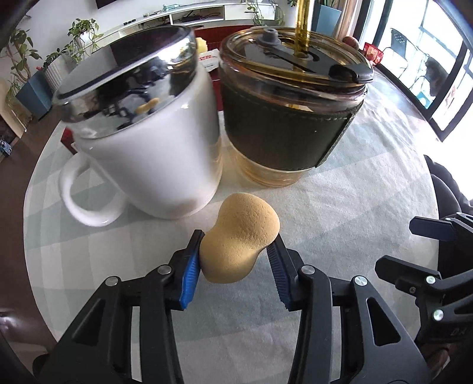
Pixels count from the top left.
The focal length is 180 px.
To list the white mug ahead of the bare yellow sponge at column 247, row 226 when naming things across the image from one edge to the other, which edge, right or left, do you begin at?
Left
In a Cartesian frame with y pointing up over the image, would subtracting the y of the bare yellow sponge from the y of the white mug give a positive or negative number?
Positive
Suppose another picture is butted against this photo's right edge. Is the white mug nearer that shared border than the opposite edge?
No
